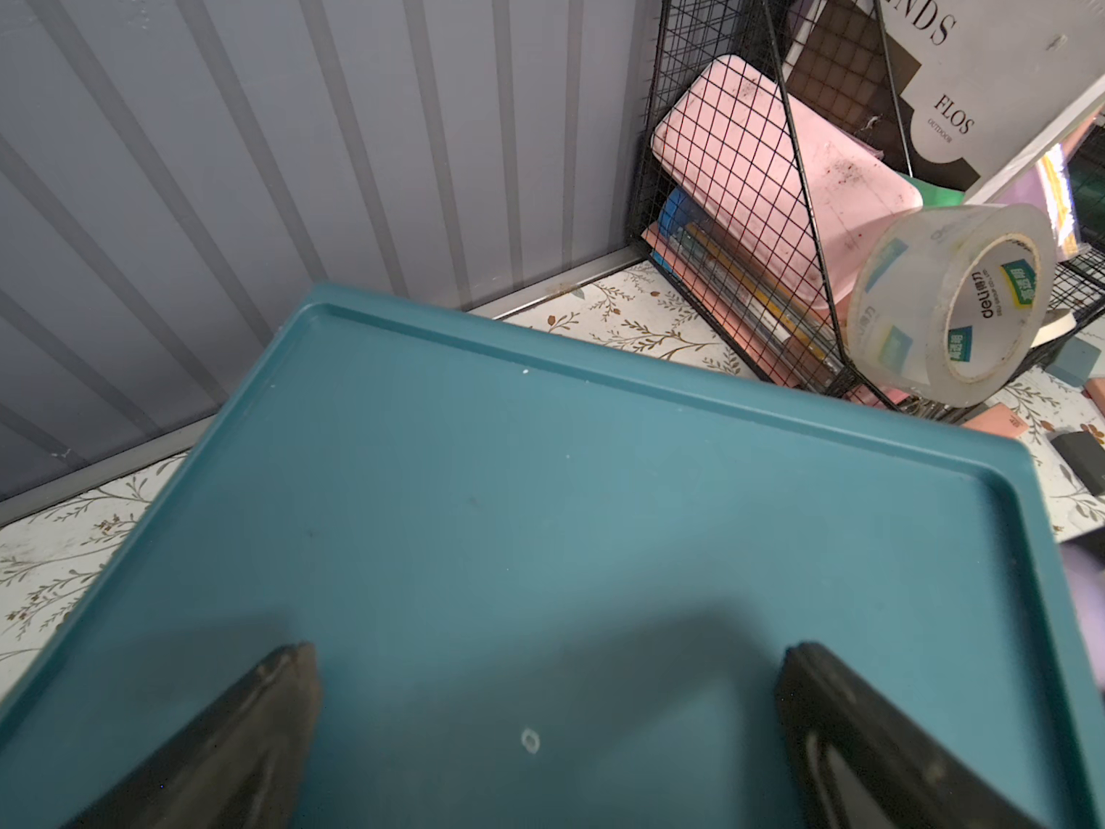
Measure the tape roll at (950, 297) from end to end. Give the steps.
True size ≈ 11.6 cm
Opposite edges: (862, 269), (1041, 320)
Apparent size = √((1041 − 862)² + (320 − 269)²) = 186 px
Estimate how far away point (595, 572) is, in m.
0.108
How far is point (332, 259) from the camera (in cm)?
37.8
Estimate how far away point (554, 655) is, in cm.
9.9
